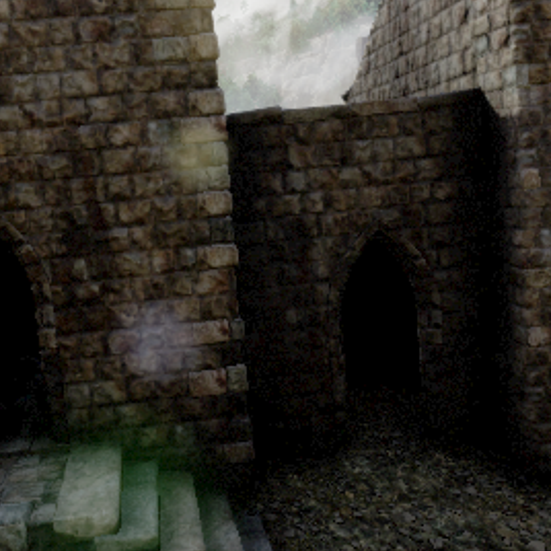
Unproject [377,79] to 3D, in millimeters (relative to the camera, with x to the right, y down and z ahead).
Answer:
(2614, -5387, 18110)

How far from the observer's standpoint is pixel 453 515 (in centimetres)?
1132

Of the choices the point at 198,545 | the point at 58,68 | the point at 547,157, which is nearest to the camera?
the point at 198,545

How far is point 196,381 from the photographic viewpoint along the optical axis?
10.8 metres

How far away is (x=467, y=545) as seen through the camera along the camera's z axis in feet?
35.2

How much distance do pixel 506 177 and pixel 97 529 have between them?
339 inches

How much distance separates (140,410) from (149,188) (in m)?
3.65

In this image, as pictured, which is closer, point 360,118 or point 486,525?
point 486,525

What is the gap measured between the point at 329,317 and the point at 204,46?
5.31 m

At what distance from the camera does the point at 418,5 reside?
15.0m

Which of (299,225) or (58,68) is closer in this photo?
(58,68)

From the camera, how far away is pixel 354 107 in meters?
11.9

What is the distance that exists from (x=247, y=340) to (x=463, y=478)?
4371 mm

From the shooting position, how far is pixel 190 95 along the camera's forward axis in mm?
10138

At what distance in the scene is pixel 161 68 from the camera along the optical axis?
10.0 m

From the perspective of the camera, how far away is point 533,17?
36.2 feet

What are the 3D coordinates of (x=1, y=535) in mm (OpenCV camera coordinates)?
(-3569, 3321, 8247)

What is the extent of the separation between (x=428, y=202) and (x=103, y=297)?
6.14 m

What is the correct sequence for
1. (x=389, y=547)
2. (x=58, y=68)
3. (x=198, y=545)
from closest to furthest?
(x=198, y=545), (x=58, y=68), (x=389, y=547)

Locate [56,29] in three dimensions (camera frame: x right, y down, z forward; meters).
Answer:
(-3.43, -3.84, 9.61)

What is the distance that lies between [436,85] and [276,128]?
4.83m

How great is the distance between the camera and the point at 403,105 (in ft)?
39.6

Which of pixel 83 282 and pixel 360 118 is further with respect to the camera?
pixel 360 118
